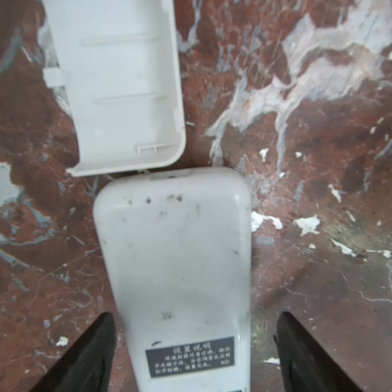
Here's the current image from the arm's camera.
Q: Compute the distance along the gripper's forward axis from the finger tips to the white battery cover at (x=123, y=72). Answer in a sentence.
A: The forward offset of the white battery cover at (x=123, y=72) from the gripper's fingertips along the tool axis is 2.2 cm.
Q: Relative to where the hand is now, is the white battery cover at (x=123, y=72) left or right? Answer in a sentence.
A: The lateral correction needed for the white battery cover at (x=123, y=72) is to the left.
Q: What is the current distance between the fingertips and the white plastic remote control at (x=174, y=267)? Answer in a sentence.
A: Right now, the white plastic remote control at (x=174, y=267) is 2.9 cm from the gripper tips.
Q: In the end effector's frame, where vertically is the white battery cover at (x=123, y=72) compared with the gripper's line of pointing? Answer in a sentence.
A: In the eye-in-hand camera, the up/down gap between the gripper's aim and the white battery cover at (x=123, y=72) is 8.5 cm up.
